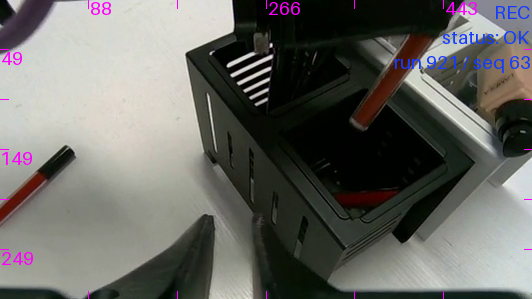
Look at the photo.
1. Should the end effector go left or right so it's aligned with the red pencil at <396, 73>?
right
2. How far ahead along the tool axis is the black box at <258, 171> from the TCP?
10.0 cm
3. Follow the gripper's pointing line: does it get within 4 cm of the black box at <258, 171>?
no
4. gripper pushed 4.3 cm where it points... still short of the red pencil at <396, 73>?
yes
